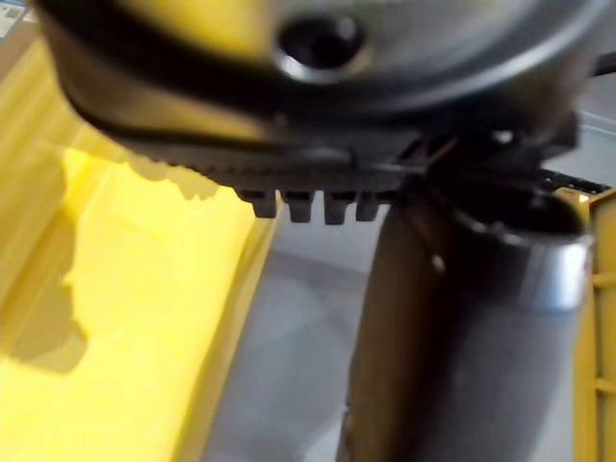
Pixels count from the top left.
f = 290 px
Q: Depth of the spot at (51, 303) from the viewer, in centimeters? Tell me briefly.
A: The distance from the camera to the spot at (51, 303) is 12 cm.
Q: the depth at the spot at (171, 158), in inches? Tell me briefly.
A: The depth of the spot at (171, 158) is 2 in.
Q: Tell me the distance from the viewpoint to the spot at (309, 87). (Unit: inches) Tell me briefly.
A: The z-distance from the camera to the spot at (309, 87) is 2 in.
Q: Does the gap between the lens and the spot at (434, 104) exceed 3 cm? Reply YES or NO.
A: YES.
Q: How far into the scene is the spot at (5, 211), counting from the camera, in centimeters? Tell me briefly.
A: The camera is separated from the spot at (5, 211) by 12 cm.
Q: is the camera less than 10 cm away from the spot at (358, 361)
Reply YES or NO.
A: YES.
